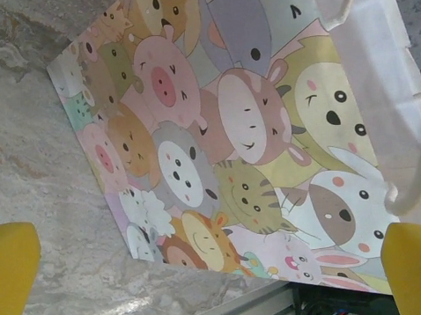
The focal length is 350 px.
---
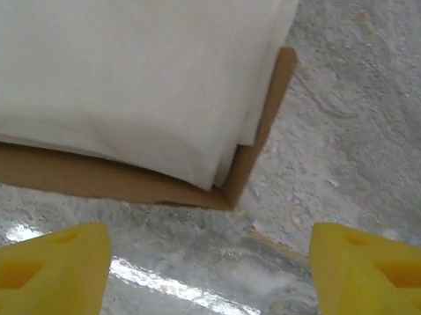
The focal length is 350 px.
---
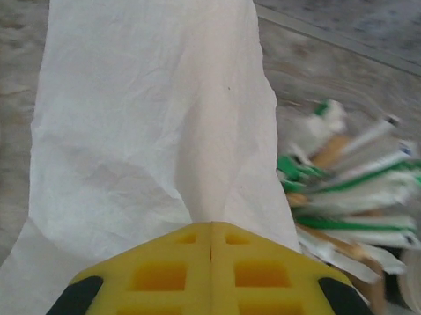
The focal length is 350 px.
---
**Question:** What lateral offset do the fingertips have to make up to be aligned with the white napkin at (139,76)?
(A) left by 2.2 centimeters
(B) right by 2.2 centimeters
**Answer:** A

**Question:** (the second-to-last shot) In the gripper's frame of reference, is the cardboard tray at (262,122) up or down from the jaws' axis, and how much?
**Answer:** Up by 1.6 centimeters

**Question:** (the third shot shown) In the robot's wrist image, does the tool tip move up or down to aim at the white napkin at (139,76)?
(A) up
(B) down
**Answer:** A

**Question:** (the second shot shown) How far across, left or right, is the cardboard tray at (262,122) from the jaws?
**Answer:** Right by 1.9 centimeters

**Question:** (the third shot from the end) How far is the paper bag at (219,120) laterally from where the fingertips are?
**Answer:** Right by 0.5 centimeters

